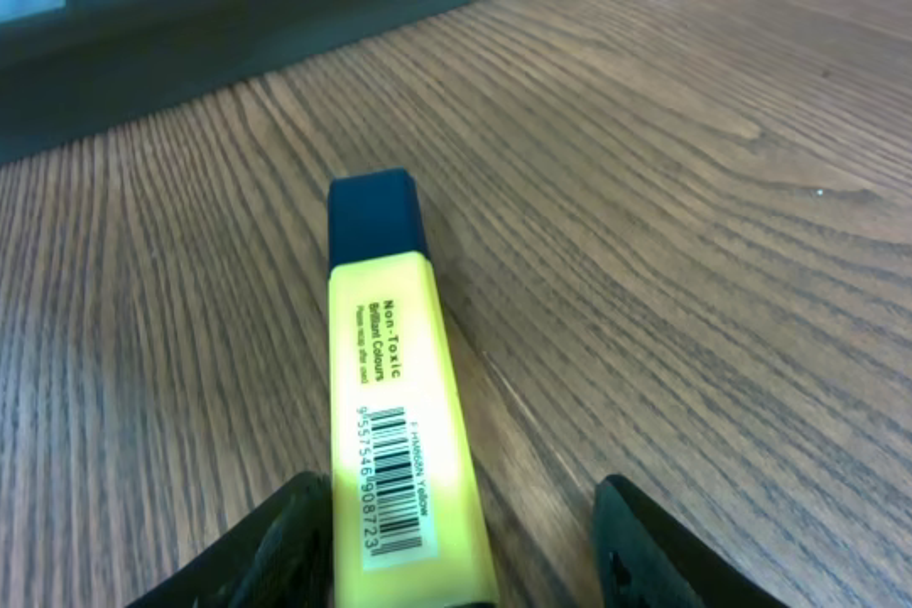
Question: With only the camera's flash as light, would the black barcode @ <394, 475> receive more flash light than the dark cap @ <375, 218>?
Answer: yes

Question: Would a depth camera at this viewpoint give the yellow highlighter @ <412, 559> a lesser depth reading than the dark cap @ <375, 218>?
Answer: yes

Question: If this image loads line by line from the top down, which of the yellow highlighter @ <412, 559> or the dark cap @ <375, 218> appears on screen first?
Answer: the dark cap

